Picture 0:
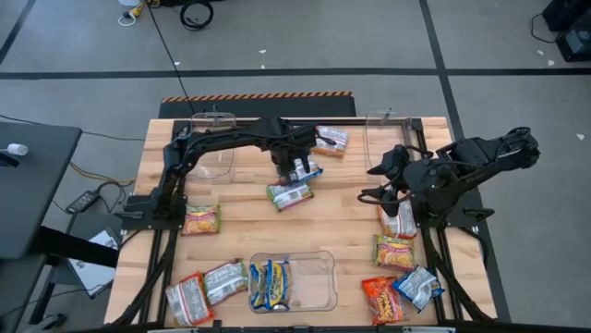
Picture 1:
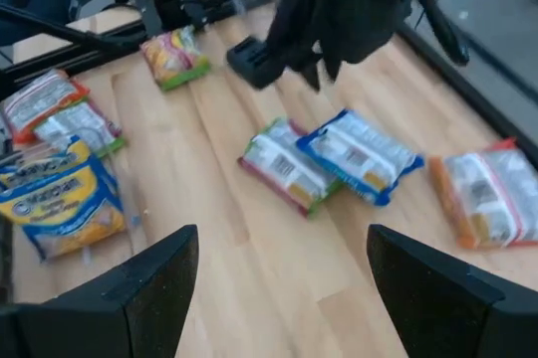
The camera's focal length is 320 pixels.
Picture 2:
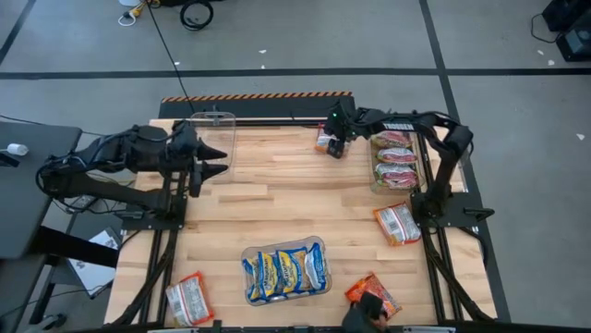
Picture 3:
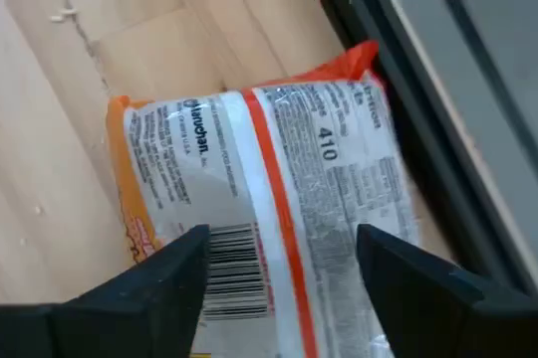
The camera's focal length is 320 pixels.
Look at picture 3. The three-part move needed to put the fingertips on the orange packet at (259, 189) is 9 millimetres to the left, 13 millimetres up and 11 millimetres forward.
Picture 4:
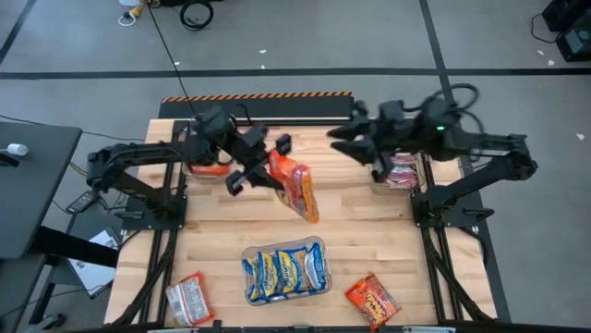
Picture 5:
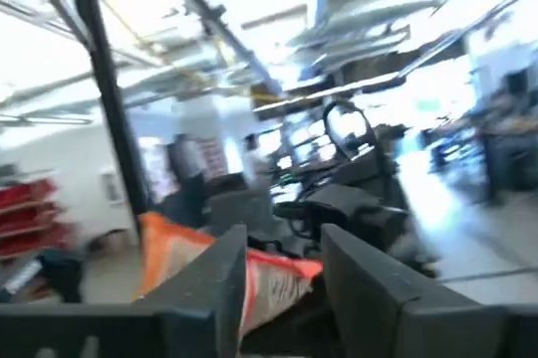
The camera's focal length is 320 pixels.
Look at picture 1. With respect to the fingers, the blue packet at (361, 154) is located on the right.
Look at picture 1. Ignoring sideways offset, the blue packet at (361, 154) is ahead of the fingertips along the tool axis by 319 millimetres.
